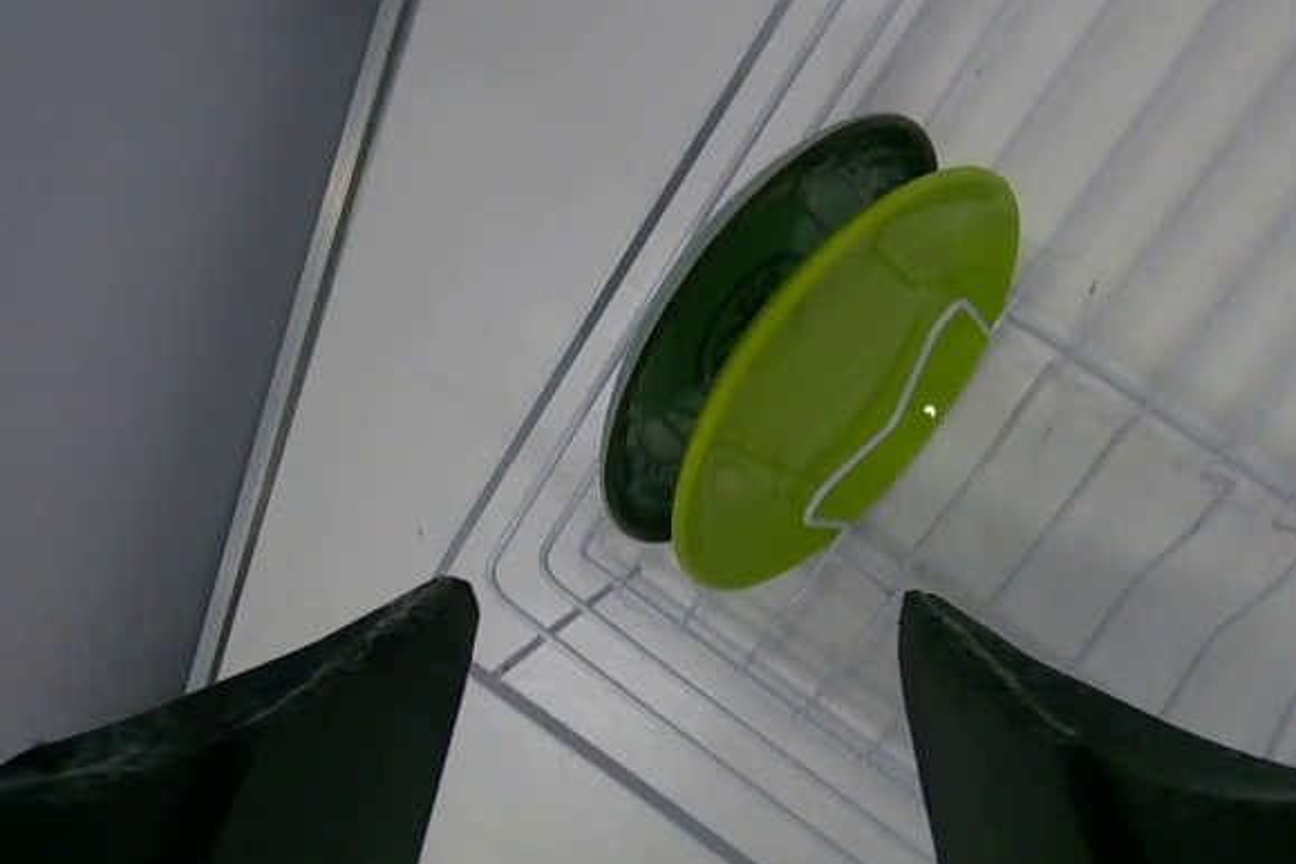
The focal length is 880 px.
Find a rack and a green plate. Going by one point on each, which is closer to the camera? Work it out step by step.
Rack: at (1171, 489), depth ~ 32.6 cm
Green plate: at (853, 363), depth ~ 25.0 cm
Comparison: 25.0 < 32.6
Closer: green plate
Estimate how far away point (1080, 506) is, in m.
0.333
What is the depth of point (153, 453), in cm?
39.0
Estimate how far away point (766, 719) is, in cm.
37.1
